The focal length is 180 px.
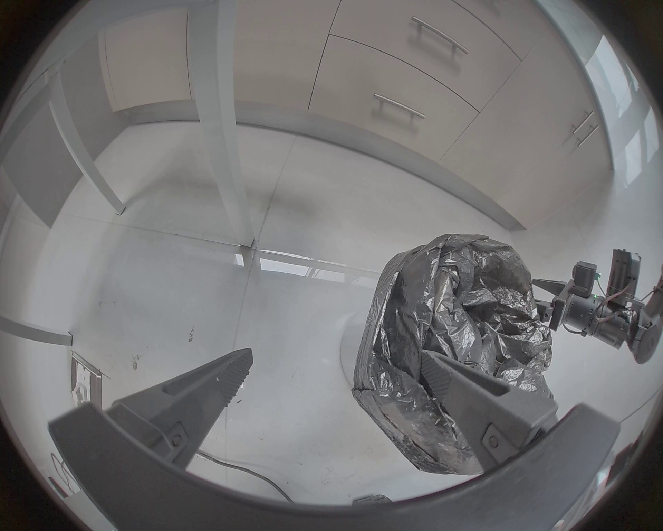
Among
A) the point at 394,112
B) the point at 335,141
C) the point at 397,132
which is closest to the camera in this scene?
the point at 394,112

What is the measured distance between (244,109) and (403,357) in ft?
2.350

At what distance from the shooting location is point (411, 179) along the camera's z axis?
0.609 m

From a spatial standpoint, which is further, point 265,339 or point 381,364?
point 265,339

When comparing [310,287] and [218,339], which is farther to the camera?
[310,287]

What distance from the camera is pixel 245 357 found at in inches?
3.42

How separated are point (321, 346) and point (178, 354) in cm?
25.6

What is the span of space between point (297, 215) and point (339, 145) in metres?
0.367

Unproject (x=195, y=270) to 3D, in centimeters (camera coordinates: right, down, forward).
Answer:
(-25.8, 0.8, 28.7)

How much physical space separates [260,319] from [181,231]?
254 mm

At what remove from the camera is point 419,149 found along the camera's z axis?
0.482m

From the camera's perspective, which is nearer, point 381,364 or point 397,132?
point 381,364

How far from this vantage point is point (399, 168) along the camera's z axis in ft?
2.017

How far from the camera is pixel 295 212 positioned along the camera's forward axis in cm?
39.9

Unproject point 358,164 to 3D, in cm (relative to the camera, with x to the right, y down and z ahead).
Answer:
(9.0, -33.6, 54.5)

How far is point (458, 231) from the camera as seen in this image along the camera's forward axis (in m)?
0.581

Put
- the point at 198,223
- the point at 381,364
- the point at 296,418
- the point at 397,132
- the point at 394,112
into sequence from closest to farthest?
1. the point at 381,364
2. the point at 296,418
3. the point at 198,223
4. the point at 394,112
5. the point at 397,132

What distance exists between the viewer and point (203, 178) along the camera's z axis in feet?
1.190

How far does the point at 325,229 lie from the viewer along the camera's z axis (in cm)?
40.3

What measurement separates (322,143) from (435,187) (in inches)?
19.22

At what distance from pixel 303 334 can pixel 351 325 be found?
0.095 meters

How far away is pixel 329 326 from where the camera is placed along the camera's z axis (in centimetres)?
32.3

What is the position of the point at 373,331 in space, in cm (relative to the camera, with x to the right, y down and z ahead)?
(2.5, 4.0, 10.3)
